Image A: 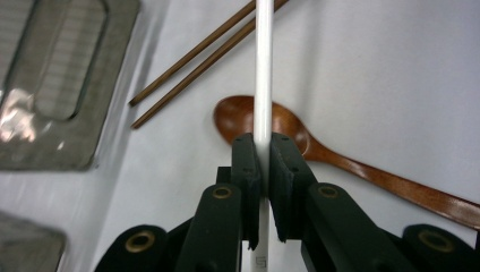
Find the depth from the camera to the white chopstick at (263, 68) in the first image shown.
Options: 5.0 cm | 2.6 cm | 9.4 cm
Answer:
9.4 cm
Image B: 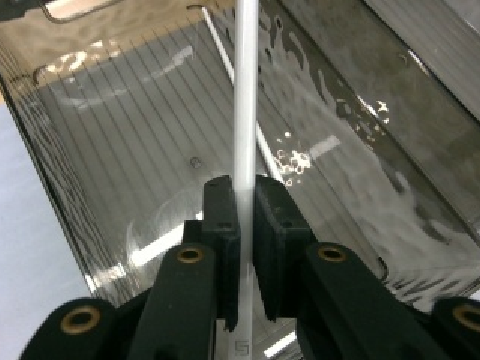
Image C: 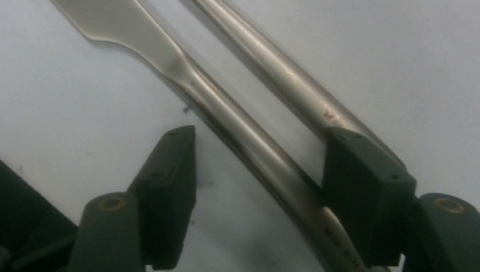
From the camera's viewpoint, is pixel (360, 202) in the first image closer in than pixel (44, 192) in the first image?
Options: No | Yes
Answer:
Yes
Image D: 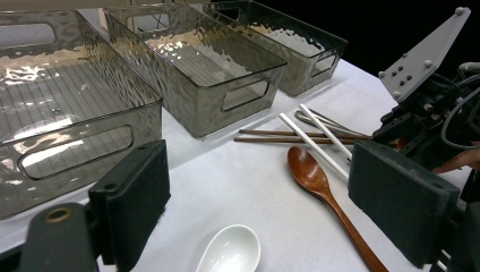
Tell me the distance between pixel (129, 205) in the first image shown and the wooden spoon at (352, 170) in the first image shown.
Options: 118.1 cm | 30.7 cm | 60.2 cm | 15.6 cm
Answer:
15.6 cm
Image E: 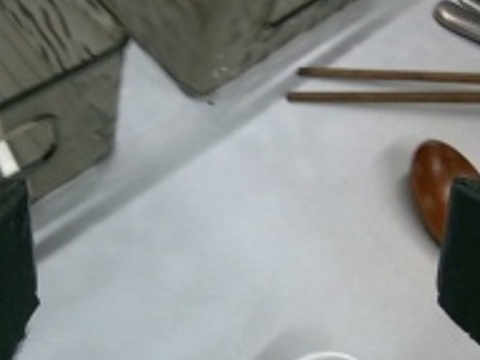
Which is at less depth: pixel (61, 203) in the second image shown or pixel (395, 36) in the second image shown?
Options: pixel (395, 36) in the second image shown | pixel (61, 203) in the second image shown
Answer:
pixel (61, 203) in the second image shown
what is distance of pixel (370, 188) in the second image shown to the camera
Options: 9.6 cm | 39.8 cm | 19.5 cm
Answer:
19.5 cm
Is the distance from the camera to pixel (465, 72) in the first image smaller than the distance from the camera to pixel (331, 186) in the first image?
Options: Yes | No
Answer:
No
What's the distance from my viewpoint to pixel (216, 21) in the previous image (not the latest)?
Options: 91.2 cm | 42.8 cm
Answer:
42.8 cm
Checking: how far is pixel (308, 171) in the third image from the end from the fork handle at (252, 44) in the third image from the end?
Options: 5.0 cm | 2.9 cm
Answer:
5.0 cm
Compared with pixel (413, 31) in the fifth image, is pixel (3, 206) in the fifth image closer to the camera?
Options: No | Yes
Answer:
Yes
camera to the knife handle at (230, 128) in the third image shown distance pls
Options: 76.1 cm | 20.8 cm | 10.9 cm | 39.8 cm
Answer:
10.9 cm
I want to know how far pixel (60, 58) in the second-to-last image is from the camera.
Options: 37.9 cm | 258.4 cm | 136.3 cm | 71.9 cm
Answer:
37.9 cm
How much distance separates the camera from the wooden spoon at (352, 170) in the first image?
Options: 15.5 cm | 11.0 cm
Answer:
15.5 cm
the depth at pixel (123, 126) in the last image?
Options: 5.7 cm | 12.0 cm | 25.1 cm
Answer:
25.1 cm
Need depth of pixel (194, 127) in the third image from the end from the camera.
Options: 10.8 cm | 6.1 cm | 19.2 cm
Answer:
10.8 cm
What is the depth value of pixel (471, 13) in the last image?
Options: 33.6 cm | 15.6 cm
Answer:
33.6 cm
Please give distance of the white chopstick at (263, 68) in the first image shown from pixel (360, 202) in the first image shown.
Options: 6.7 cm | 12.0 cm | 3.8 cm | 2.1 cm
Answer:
12.0 cm
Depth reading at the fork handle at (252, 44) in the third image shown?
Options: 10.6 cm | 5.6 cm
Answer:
10.6 cm
